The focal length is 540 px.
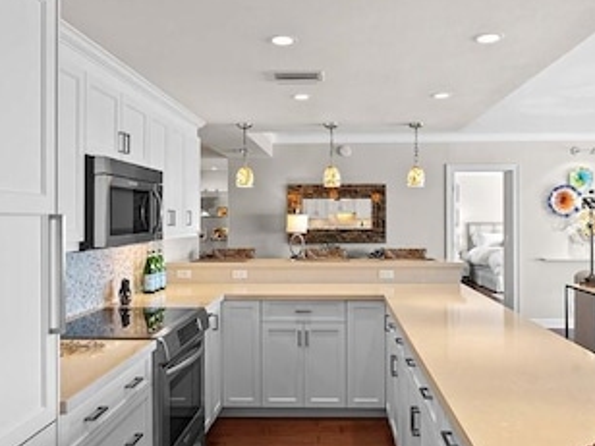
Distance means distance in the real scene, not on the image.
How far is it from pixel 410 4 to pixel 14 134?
147 cm

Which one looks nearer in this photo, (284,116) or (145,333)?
(145,333)

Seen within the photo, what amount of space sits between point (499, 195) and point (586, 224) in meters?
5.02

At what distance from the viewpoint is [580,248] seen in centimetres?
699

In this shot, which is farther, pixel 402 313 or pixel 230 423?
pixel 230 423

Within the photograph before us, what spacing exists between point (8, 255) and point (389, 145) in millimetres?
6038

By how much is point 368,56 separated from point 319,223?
4.36 metres

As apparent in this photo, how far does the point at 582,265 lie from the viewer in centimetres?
699

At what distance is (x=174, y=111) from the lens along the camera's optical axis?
4000 mm

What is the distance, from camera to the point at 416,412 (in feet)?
7.83

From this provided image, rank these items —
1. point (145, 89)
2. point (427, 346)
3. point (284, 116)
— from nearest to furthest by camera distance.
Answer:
point (427, 346)
point (145, 89)
point (284, 116)

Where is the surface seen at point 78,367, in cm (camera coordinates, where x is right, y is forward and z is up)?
(-79, 203, -52)

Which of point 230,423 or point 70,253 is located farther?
point 230,423

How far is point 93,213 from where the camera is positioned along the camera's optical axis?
2.57 meters

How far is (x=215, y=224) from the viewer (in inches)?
288

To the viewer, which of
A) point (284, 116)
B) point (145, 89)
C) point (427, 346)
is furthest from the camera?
point (284, 116)

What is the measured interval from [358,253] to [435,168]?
4.93 feet

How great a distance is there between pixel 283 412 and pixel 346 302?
923mm

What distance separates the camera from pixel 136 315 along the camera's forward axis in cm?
313

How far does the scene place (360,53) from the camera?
8.91 ft

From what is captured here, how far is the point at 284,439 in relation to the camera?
3.62 m

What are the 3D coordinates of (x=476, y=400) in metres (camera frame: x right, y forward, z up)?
(0.53, 1.60, -0.52)

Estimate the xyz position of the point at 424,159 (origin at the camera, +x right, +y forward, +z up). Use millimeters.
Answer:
(1673, 7035, 845)
